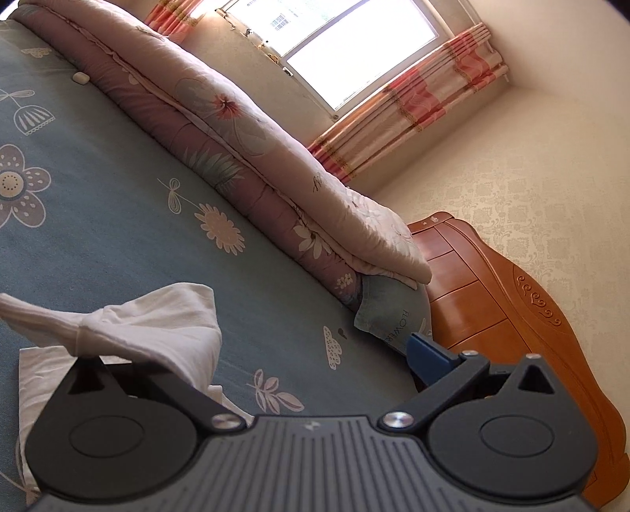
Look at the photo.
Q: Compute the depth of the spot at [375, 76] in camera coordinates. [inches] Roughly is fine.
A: Approximately 80 inches
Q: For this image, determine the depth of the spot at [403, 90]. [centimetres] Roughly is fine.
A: Approximately 192 centimetres
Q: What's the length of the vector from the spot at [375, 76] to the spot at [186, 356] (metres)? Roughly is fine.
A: Approximately 2.59 metres
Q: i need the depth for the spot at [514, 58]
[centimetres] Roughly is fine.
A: Approximately 160 centimetres
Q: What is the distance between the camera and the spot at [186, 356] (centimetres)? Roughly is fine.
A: Approximately 10 centimetres
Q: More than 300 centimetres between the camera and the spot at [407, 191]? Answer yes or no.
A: No
